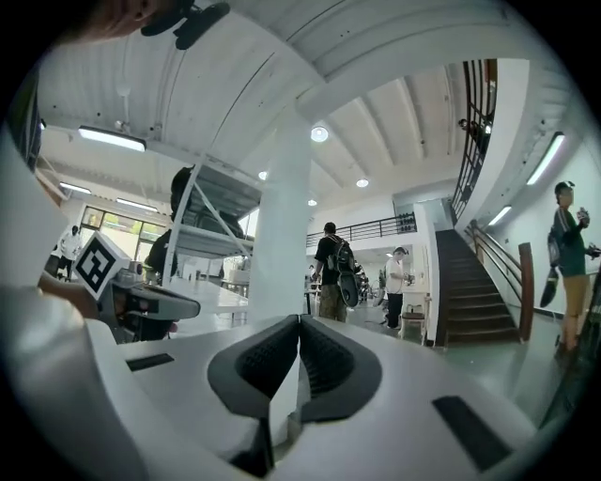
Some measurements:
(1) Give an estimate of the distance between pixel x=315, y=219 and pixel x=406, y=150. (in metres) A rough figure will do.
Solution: A straight line from pixel x=315, y=219 to pixel x=406, y=150 would be 5.23 metres long.
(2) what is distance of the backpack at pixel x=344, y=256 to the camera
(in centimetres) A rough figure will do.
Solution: The camera sees the backpack at pixel x=344, y=256 at a depth of 176 centimetres.
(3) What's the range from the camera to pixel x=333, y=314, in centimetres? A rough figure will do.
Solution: Looking through the camera, pixel x=333, y=314 is about 166 centimetres away.
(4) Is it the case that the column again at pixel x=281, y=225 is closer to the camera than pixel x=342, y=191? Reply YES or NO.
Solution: YES.
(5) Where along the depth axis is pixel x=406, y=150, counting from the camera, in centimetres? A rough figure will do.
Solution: Looking through the camera, pixel x=406, y=150 is about 422 centimetres away.
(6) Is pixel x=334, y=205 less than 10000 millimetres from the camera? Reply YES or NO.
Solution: YES.
